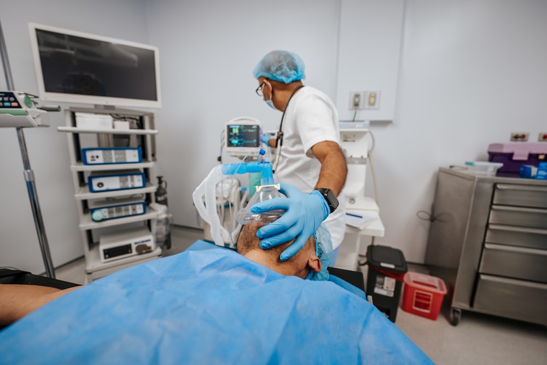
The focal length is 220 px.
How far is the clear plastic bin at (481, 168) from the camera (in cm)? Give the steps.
Endpoints: (465, 163), (502, 167)
Actual span ~ 27.0 cm
Span in pixels = sqrt((502 - 465)**2 + (167 - 163)**2) = 37 px
Depth = focal length * actual span / span in pixels = 220 * 27.0 / 37 = 160.5 cm
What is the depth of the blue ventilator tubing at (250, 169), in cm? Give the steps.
Endpoints: (222, 174), (272, 173)
Actual span ~ 14.8 cm
Span in pixels = sqrt((272 - 222)**2 + (174 - 173)**2) = 50 px
Depth = focal length * actual span / span in pixels = 220 * 14.8 / 50 = 65.1 cm
